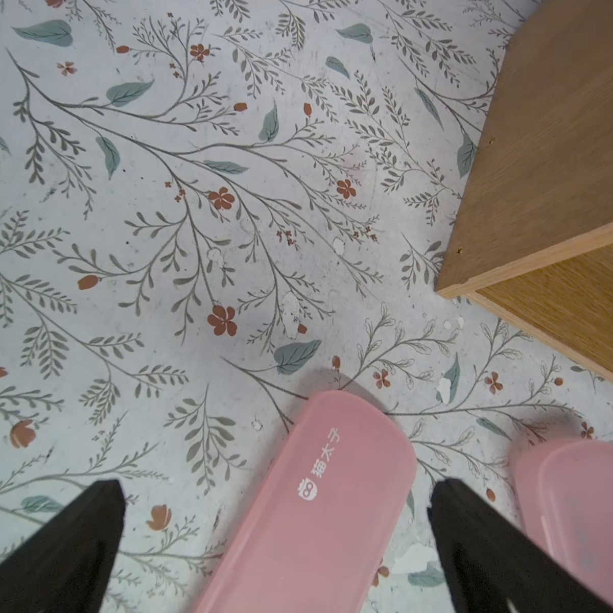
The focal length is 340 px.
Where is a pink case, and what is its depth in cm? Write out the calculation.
Position in the image: (308, 545)
Endpoints: (258, 494), (380, 561)
Apparent span = √((380 − 258)² + (561 − 494)²) = 139 px
Actual span ≈ 7.3 cm
Distance from the camera = focal length × actual span ÷ apparent span = 340 × 7.3 ÷ 139 = 17.9 cm
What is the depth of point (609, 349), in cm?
23.9
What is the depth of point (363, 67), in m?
0.271
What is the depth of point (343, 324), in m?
0.224
